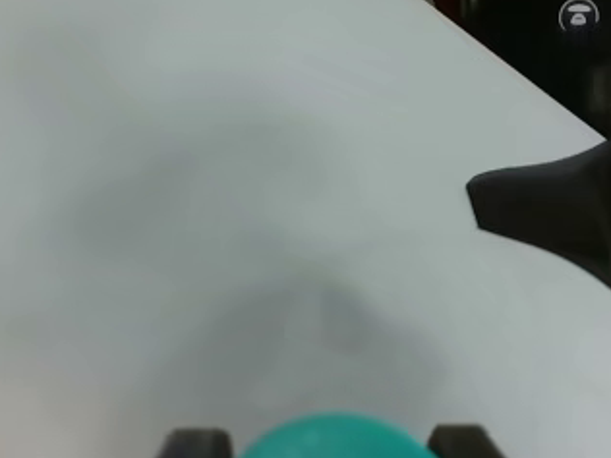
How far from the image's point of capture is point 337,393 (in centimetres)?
49.4

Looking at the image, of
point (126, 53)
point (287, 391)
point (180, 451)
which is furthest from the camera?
point (126, 53)

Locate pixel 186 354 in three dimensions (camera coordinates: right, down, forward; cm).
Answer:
(-4.9, 5.2, 48.1)

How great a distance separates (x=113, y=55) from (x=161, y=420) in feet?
0.650

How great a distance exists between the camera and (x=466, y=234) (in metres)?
0.574

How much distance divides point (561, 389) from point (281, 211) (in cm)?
15.1

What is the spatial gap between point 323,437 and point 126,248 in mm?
411

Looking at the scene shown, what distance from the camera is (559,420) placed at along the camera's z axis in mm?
523

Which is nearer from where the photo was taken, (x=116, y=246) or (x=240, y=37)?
(x=116, y=246)

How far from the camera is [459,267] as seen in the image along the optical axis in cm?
55.8

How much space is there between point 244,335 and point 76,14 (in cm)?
19.4

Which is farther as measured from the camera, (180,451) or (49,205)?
(49,205)

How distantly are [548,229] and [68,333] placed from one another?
0.195 metres

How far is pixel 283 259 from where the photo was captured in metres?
0.527

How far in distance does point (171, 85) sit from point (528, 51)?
442 mm

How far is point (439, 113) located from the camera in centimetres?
62.4

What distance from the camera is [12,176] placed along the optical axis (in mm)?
507

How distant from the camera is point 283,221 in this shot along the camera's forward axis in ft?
1.774

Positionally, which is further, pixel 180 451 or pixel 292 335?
pixel 292 335

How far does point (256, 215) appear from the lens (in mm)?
538

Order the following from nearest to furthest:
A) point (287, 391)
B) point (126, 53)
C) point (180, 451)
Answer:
point (180, 451)
point (287, 391)
point (126, 53)

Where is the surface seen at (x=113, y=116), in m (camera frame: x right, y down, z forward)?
(-0.090, -0.052, 0.546)

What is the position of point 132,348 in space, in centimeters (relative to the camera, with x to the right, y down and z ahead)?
(-7.0, 4.9, 47.5)
